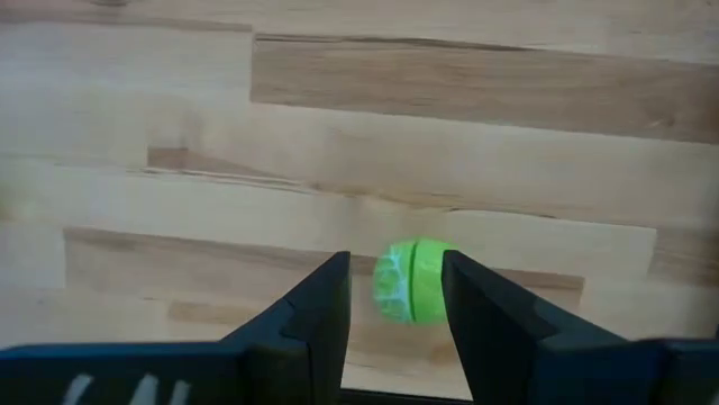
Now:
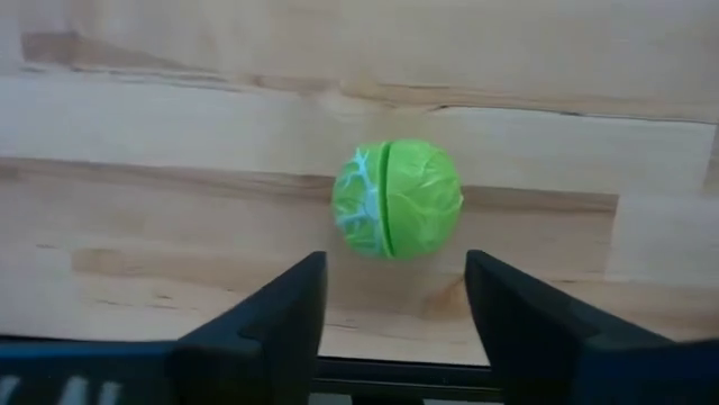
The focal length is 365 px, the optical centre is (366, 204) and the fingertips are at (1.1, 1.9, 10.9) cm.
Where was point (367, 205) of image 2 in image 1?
[399, 291]
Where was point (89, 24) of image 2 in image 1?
[197, 142]
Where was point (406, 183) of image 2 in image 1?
[426, 277]
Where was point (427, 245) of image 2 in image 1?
[439, 318]
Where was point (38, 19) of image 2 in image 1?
[161, 136]
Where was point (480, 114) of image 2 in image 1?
[482, 215]
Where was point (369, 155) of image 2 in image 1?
[401, 255]
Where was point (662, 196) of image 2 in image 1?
[618, 280]
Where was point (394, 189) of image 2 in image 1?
[418, 281]
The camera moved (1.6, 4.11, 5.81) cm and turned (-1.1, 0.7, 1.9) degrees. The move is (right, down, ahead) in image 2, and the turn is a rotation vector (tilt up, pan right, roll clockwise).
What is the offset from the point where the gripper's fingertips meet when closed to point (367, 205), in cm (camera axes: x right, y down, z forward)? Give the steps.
In image 1: (399, 291)
Lens distortion: small
With the camera's turn undone = (399, 291) rotated by (1.1, -0.7, -1.9) degrees = (397, 282)
Parallax in y = 282 − 205 = 77 px
Pixels from centre = 282 − 204 = 78 px
Depth = (focal length × move down − pixels from centre × move ahead) ÷ parallax = (365 × 4.11 − 78 × 5.81) ÷ 77 = (1500.15 − 453.18) ÷ 77 = 1046.97 ÷ 77 = 13.6 cm
Right of the camera = (x − centre x) × depth ÷ focal length = (367 − 366) × 13.6 ÷ 365 = 0.0 cm
Down from the camera = (y − centre y) × depth ÷ focal length = (205 − 204) × 13.6 ÷ 365 = 0.0 cm
From the fingertips = (right, down, depth) − fingertips = (0.0, 0.0, 13.6) − (1.1, 1.9, 10.9) = (-1.1, -1.9, 2.7) cm
Would closing now pinch that exact spot? no
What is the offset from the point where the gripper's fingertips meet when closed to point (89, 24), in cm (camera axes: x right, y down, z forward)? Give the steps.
In image 1: (197, 142)
Lens distortion: small
With the camera's turn undone = (197, 142) rotated by (1.1, -0.7, -1.9) degrees = (189, 140)
Parallax in y = 140 − 24 = 116 px
Pixels from centre = 140 − 204 = -64 px
Depth = (focal length × move down − pixels from centre × move ahead) ÷ parallax = (365 × 4.11 − (-64) × 5.81) ÷ 116 = (1500.15 − (-371.84)) ÷ 116 = 1871.99 ÷ 116 = 16.1 cm
Right of the camera ≈ -12.4 cm
Down from the camera ≈ -8.0 cm
From the fingertips = (right, down, depth) − fingertips = (-12.4, -8.0, 16.1) − (1.1, 1.9, 10.9) = (-13.5, -9.9, 5.2) cm
Would closing now pinch that exact spot? no
